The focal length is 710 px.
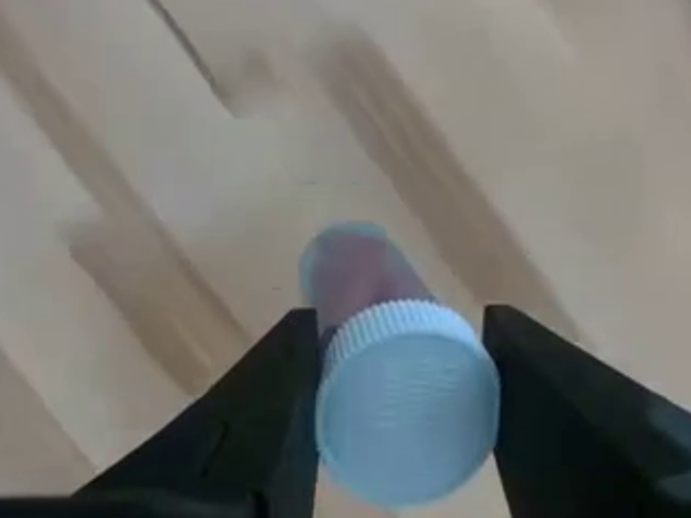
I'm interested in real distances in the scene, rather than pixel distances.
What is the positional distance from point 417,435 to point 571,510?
0.025 m

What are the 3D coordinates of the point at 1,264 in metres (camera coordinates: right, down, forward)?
(-0.095, 0.001, 0.197)

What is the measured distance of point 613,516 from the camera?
6.7cm

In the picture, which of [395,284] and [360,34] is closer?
[395,284]

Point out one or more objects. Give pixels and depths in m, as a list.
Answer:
- small medicine bottle (395, 389): 0.095 m

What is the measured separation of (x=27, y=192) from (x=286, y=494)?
0.154 m

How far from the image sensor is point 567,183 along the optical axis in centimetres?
19.8

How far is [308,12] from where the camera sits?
0.194 meters

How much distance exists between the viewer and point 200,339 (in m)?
0.199

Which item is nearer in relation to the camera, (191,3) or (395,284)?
(395,284)

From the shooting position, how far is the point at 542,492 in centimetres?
8.3

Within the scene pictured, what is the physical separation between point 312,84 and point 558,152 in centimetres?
7.1

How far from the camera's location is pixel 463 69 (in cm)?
19.5

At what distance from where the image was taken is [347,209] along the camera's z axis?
197 millimetres

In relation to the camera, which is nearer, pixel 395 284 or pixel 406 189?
pixel 395 284

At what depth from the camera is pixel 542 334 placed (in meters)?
0.096

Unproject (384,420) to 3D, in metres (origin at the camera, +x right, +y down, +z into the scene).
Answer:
(0.005, 0.021, 0.095)
